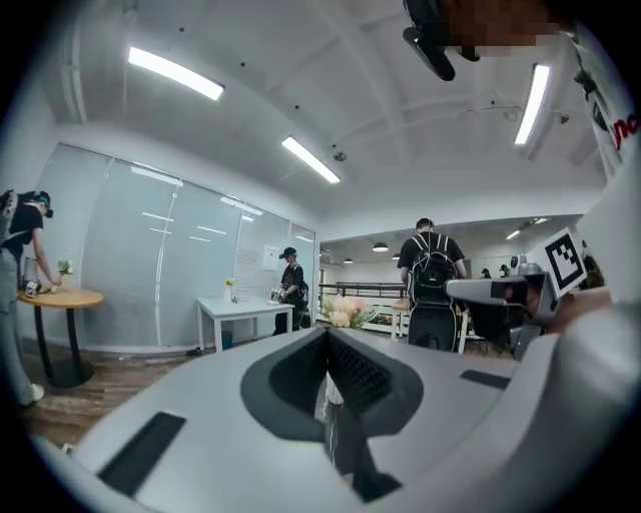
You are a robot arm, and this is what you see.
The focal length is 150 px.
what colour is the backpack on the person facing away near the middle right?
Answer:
the backpack is black.
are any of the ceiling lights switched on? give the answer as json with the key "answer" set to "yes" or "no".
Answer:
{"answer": "yes"}
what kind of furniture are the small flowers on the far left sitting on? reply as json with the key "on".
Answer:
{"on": "round wooden table"}
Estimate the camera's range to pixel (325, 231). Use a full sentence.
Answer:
Pixel (325, 231) appears at a camera distance of 4.07 m.
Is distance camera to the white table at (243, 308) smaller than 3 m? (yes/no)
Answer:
yes
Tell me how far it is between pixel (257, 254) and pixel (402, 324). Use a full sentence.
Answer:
The vector from pixel (257, 254) to pixel (402, 324) has a length of 2.98 m.
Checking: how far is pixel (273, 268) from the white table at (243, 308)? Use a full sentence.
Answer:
The 3D distance between pixel (273, 268) and the white table at (243, 308) comes to 1.40 m.
